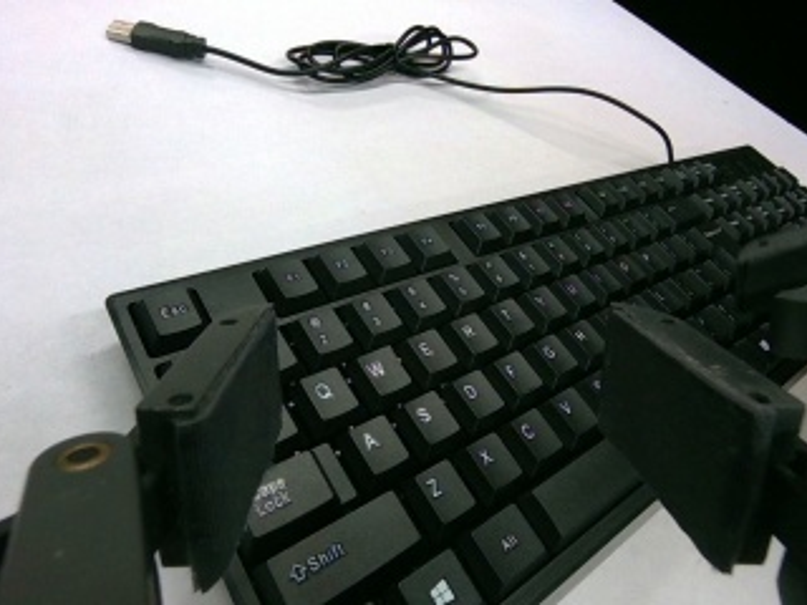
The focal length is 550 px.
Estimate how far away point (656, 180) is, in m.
0.304
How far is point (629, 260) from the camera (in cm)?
23.9
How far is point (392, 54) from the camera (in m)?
0.322
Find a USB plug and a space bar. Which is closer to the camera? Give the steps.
USB plug: at (152, 39), depth ≈ 26.9 cm
Space bar: at (571, 500), depth ≈ 15.6 cm
Compare the depths: 15.6 < 26.9
Closer to the camera: space bar
